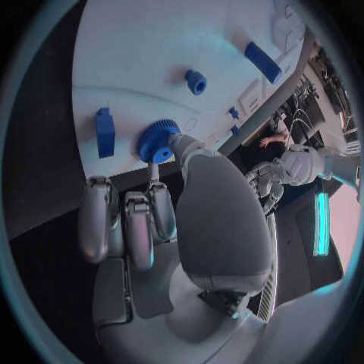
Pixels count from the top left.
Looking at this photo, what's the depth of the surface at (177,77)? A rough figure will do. 0.07 metres.
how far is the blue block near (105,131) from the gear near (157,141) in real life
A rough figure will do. 0.08 metres.
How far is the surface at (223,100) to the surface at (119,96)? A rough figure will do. 0.15 metres.
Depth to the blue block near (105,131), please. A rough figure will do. 0.06 metres.
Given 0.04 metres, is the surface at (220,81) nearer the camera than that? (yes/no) No.
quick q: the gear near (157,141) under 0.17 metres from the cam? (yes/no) Yes.
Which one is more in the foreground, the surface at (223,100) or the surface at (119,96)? The surface at (119,96).
